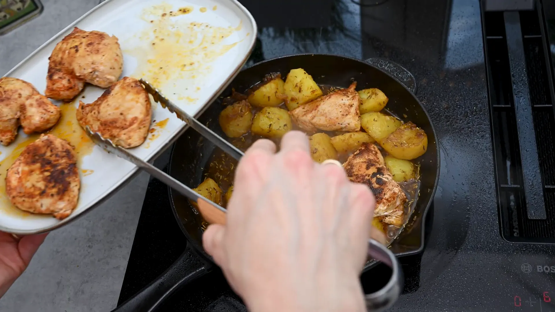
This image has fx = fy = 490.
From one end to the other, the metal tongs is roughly 278 mm.
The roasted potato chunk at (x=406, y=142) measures 40 mm across.
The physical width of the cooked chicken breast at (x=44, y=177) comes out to 70 mm.
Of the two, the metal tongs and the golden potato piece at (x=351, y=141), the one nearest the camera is the metal tongs.
